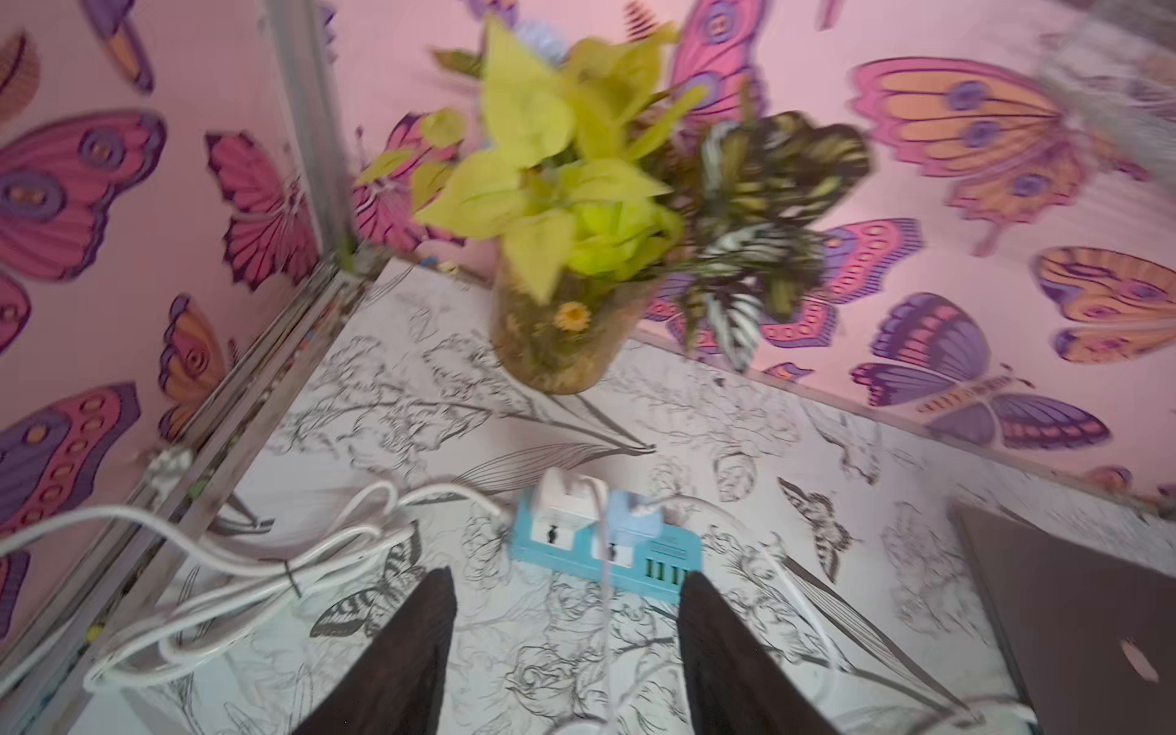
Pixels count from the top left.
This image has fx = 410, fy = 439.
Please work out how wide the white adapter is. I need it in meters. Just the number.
0.051
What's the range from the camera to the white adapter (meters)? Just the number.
0.299
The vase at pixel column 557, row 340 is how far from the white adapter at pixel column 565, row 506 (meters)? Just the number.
0.136
